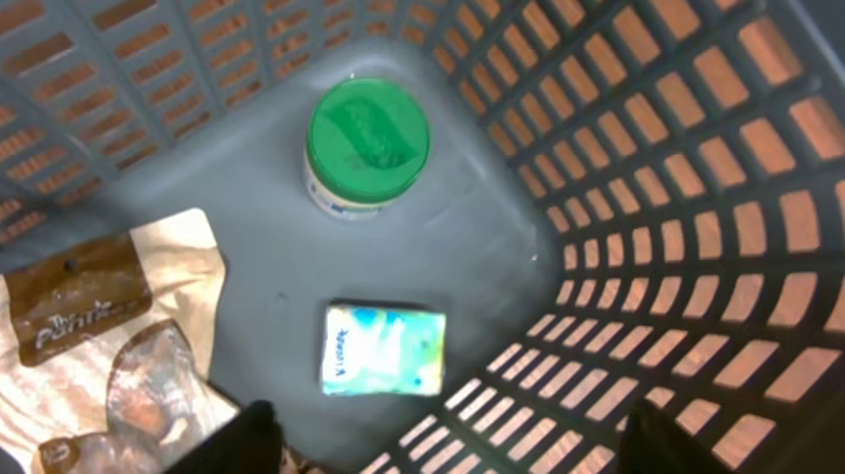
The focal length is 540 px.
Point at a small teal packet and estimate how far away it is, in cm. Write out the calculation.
Location: (384, 341)
Edges: (324, 348), (442, 355)
Size in pixels = sqrt((442 - 324)^2 + (355 - 348)^2) = 118 px
Physical size: about 7.3 cm
Distance = focal length * physical size / size in pixels = 540 * 7.3 / 118 = 33.4 cm
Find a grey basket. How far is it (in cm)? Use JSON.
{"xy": [666, 226], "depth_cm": 29.1}
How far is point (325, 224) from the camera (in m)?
0.36
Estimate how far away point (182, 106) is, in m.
0.30
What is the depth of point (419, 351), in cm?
33.4
